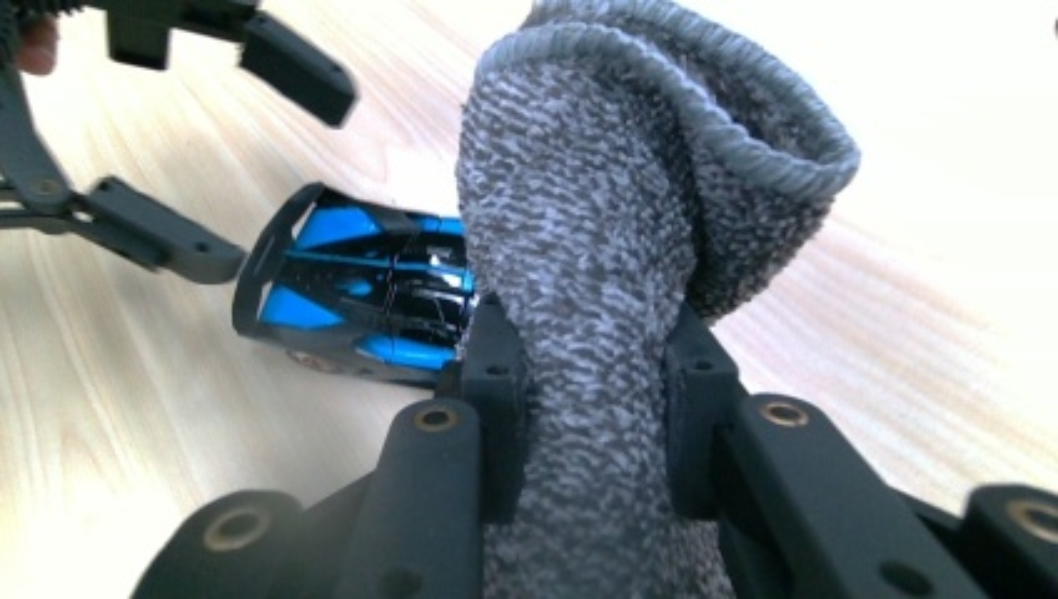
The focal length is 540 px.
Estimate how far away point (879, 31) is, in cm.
25.7
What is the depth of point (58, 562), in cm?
19.2
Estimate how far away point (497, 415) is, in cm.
7.2
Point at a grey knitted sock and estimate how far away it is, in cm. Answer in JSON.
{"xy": [660, 158], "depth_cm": 8.6}
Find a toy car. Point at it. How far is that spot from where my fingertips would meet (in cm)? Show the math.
Where the fingertips would meet: at (571, 330), depth ≈ 11.2 cm
Toy car: at (355, 293), depth ≈ 18.9 cm
Forward = object depth − fingertip depth = 18.9 − 11.2 = 7.7 cm
Right of the fingertips ≈ -6.9 cm
Down from the fingertips ≈ -0.9 cm
Distance = √(forward² + right² + down²) = √(7.7² + (-6.9)² + (-0.9)²) = 10.4 cm
